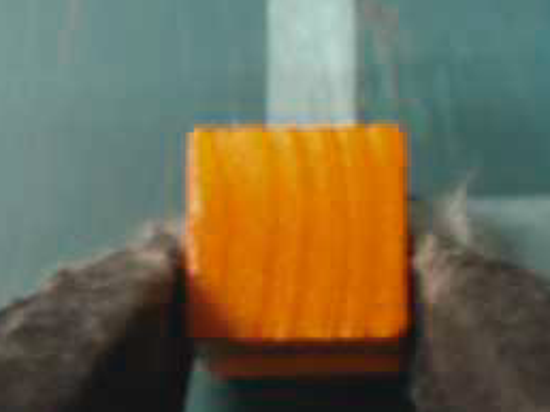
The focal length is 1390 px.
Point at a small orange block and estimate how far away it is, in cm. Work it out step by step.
Location: (295, 255)
Edge pixels: (186, 249), (406, 249)
Size in the image = 406 - 186 = 220 px
Real size ≈ 2.3 cm
Distance from the camera = focal length * real size / size in the image = 1390 * 2.3 / 220 = 14.5 cm
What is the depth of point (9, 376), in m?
0.106
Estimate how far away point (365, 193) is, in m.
0.147
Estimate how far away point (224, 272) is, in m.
0.145
